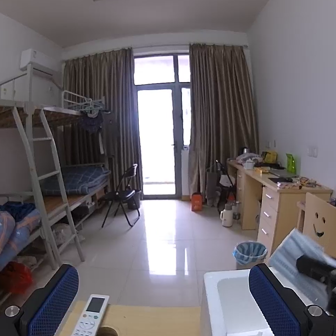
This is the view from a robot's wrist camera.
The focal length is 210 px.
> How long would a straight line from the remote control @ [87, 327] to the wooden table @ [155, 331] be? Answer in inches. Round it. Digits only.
5
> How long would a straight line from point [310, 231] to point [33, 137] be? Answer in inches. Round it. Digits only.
138
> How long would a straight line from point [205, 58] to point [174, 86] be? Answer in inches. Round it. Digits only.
29
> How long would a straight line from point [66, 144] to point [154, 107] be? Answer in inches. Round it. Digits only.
67
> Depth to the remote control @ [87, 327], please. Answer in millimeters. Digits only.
308
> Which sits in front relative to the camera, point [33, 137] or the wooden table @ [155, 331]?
wooden table @ [155, 331]
